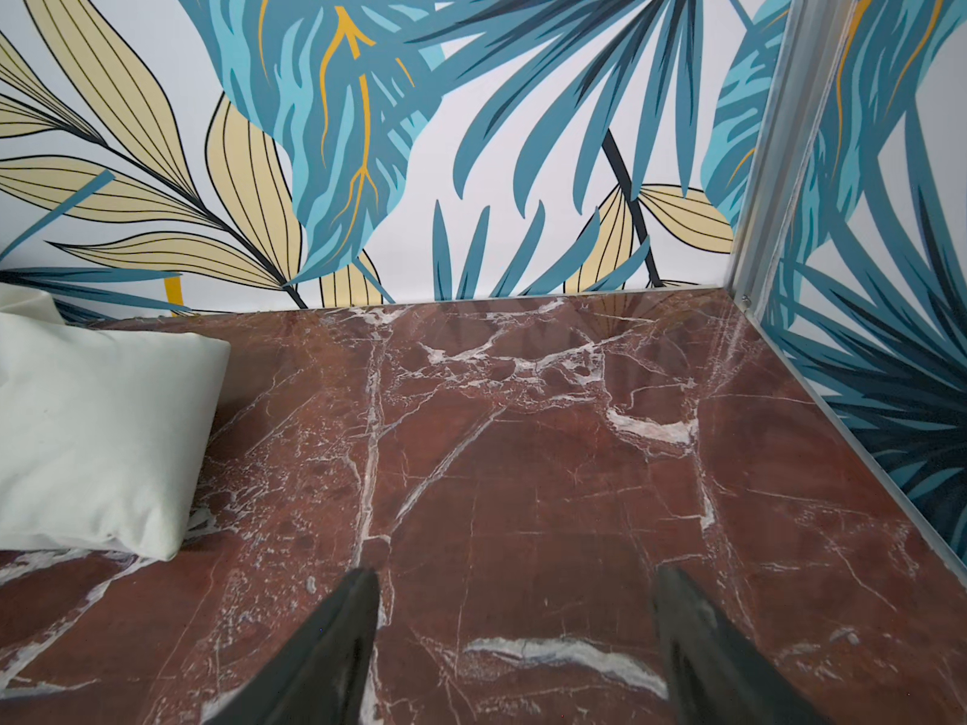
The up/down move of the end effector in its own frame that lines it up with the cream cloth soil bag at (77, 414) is 4.0cm down.
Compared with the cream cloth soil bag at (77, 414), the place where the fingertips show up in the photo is lower.
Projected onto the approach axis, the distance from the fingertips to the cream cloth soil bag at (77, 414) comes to 12.5cm.
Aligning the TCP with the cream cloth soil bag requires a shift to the left.
